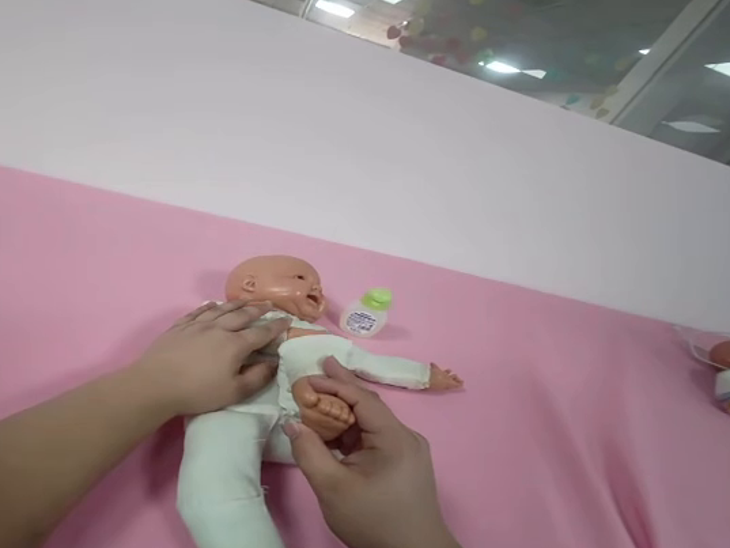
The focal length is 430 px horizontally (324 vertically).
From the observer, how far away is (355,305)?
60.9 centimetres

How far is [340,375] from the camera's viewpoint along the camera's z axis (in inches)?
13.44

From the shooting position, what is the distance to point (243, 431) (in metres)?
0.322

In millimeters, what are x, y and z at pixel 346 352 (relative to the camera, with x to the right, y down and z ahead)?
(-19, 89, 380)

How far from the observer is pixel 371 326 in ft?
2.040

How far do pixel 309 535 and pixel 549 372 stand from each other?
0.533m

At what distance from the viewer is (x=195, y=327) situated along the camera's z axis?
361 millimetres

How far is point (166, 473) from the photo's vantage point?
0.320m

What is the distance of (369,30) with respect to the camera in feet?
17.371

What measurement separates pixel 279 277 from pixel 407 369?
21.0 centimetres

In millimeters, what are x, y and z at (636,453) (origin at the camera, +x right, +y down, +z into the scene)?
(321, 292, 625)

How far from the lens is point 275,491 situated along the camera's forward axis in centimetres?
34.7

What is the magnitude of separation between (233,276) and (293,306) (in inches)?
3.92

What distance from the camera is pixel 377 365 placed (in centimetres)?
52.3

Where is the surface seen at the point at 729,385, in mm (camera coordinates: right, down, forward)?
(705, 293, 1051)
